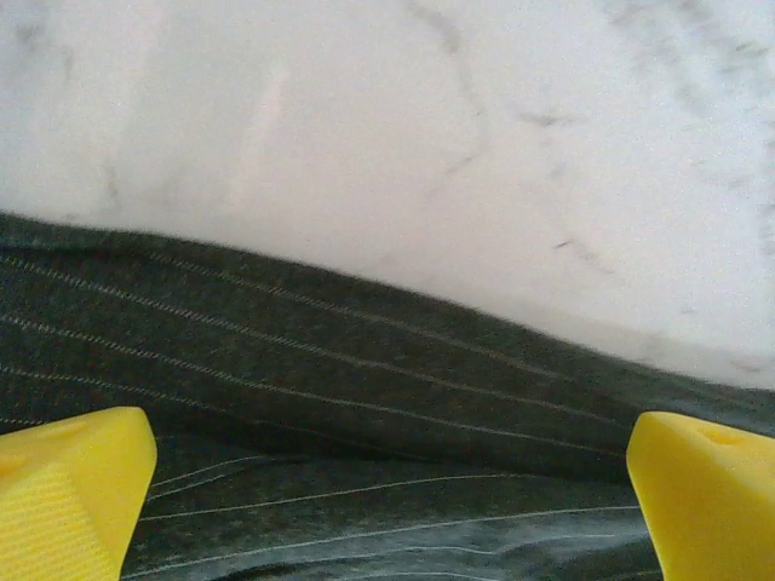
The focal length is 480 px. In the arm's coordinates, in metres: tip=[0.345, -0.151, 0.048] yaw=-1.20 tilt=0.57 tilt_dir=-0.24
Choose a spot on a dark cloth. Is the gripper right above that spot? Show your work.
Dark cloth: pixel (288, 381)
Going straight down, the gripper lands at: (346, 390)
Error right in the image ≈ -0.015 m
Error up in the image ≈ 0.003 m
Image right, in the arm's axes = (cos(yaw), sin(yaw)) = (cos(-1.20), sin(-1.20)) = (0.362, -0.932)
Image up, in the arm's axes = (-sin(yaw), cos(yaw)) = (0.932, 0.362)
Move = error right * image right + error up * image up = -0.015 * (0.362, -0.932) + 0.003 * (0.932, 0.362) = (-0.003, 0.015) m
Goal = tip + move = (0.345, -0.151) + (-0.003, 0.015) = (0.342, -0.136) m
Distance to move = sqrt((-0.003)^2 + 0.015^2) = 0.015 m
Lined up (within 0.02 m)? 0.015 < 0.02, so yes
